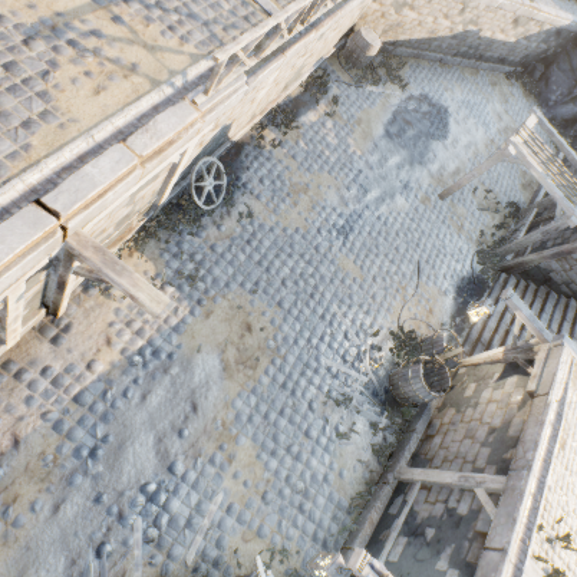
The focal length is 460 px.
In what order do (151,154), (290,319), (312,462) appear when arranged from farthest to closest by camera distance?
(290,319) → (312,462) → (151,154)

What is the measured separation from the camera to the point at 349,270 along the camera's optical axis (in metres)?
12.1

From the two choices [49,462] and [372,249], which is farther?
[372,249]

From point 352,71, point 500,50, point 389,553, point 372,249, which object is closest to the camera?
point 389,553

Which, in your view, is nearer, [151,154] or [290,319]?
[151,154]

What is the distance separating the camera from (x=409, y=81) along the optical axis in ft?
56.1

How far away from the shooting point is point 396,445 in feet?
34.9

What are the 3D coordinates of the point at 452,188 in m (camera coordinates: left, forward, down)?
(-5.44, 14.66, -3.33)

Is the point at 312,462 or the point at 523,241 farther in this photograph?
the point at 523,241

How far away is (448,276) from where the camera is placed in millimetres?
13906

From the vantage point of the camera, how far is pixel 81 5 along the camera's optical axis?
273 inches

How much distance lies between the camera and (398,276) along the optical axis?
12.9m

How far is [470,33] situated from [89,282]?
17.8 metres

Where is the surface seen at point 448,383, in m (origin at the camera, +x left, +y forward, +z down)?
(-3.74, 10.77, 2.17)

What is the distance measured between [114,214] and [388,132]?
10735 mm

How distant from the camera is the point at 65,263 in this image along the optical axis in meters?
6.52

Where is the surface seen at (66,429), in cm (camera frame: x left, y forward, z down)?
(358, 793, 225)

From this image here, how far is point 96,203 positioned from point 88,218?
257 millimetres

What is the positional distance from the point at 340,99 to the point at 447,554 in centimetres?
1257

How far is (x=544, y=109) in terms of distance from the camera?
72.9 ft

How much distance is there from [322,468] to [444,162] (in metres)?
11.5

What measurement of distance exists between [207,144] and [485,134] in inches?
548

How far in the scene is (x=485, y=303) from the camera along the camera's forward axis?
10384 millimetres
